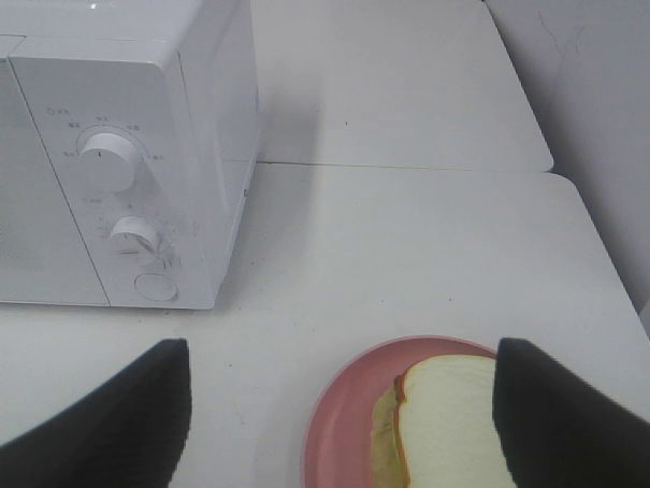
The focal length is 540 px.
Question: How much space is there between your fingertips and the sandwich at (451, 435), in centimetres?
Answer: The separation between the fingertips and the sandwich at (451, 435) measures 28.0 cm.

